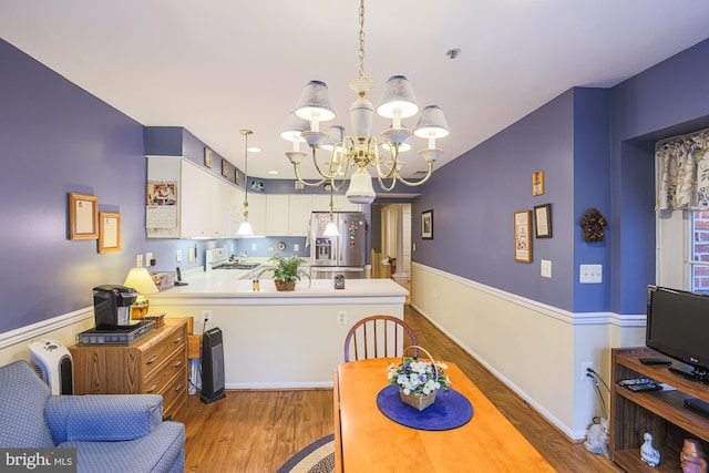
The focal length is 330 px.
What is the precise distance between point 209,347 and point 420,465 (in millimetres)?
2245

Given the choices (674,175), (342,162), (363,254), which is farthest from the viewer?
(363,254)

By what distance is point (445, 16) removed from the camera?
5.15 ft

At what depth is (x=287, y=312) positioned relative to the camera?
3.09m

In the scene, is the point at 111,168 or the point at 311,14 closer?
the point at 311,14

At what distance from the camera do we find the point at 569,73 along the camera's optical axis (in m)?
2.15

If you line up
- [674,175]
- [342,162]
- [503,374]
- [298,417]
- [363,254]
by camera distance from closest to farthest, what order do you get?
[342,162], [674,175], [298,417], [503,374], [363,254]

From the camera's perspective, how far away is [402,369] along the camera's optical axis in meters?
1.48

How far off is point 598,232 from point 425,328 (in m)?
3.22

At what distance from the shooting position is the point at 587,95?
2355 millimetres

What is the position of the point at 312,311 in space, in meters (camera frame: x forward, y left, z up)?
(3.10, 0.39, -0.71)

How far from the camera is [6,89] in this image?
5.94ft

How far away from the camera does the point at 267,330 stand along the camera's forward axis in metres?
3.08

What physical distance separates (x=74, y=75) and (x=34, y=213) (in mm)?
944

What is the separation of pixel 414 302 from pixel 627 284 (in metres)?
4.28

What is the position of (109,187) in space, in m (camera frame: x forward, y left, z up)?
(2.66, 1.98, 0.39)

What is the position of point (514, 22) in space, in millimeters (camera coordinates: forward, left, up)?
(1624, -790, 1056)

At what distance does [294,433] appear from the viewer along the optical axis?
2420 mm

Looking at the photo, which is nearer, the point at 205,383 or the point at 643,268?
the point at 643,268

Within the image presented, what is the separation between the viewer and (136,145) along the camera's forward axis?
121 inches

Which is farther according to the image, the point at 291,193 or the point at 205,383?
the point at 291,193

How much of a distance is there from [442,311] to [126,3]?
4635mm

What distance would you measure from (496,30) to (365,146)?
0.93 metres
